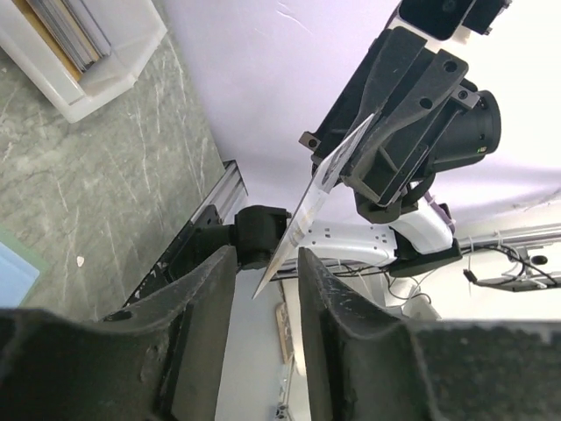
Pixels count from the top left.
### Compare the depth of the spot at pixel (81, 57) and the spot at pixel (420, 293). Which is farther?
The spot at pixel (420, 293)

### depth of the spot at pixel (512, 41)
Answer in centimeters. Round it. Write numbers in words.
Fifty-eight centimetres

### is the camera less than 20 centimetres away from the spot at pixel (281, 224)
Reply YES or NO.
NO

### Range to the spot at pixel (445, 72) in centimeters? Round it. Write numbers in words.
Twenty-one centimetres

